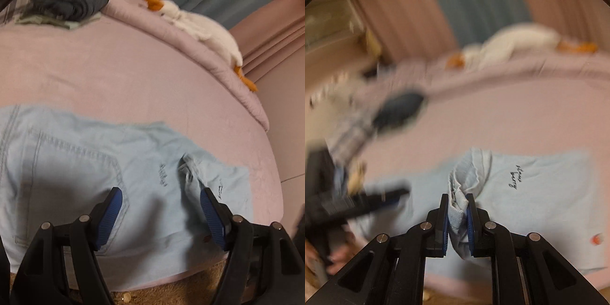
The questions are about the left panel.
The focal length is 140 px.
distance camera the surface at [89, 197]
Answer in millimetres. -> The camera is 128 mm from the surface at [89, 197].
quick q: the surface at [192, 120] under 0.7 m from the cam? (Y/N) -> Y
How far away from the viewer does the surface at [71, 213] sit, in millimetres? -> Looks like 110 mm.
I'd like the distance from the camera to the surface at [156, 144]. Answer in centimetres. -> 20.9 cm, roughly.
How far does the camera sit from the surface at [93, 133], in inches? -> 6.2 in.
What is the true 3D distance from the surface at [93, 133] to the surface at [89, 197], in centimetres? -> 7.2 cm or so.
